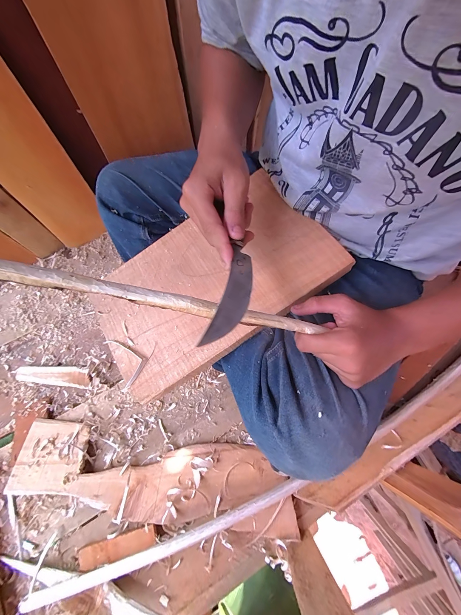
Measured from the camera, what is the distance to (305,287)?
0.975 feet

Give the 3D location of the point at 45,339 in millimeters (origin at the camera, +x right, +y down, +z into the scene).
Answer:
(-377, 66, 495)

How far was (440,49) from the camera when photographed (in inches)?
5.61

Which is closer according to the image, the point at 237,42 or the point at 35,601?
the point at 237,42

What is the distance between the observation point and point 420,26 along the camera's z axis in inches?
5.45

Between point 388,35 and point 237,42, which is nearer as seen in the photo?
point 388,35

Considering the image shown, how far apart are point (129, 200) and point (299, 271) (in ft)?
0.895

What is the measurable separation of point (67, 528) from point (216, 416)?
0.949 feet

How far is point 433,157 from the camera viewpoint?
0.590ft

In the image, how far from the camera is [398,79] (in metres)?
0.162

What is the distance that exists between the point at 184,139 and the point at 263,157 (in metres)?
0.222

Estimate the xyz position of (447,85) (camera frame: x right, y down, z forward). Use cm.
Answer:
(13.6, -13.9, 15.2)

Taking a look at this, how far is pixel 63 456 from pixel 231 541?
1.012 ft

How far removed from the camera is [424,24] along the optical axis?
13.7 cm

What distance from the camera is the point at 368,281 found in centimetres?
31.7

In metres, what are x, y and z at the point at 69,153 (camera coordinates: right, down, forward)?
(-0.270, -0.258, 0.408)

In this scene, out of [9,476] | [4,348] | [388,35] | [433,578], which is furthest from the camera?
[433,578]

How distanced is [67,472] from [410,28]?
626mm

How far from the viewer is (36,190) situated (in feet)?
1.363

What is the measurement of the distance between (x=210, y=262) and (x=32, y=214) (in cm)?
37.6

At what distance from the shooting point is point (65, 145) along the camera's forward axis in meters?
0.397

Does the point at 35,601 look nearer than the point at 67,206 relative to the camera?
Yes

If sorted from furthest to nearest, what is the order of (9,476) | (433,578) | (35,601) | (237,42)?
(433,578) > (9,476) > (35,601) > (237,42)
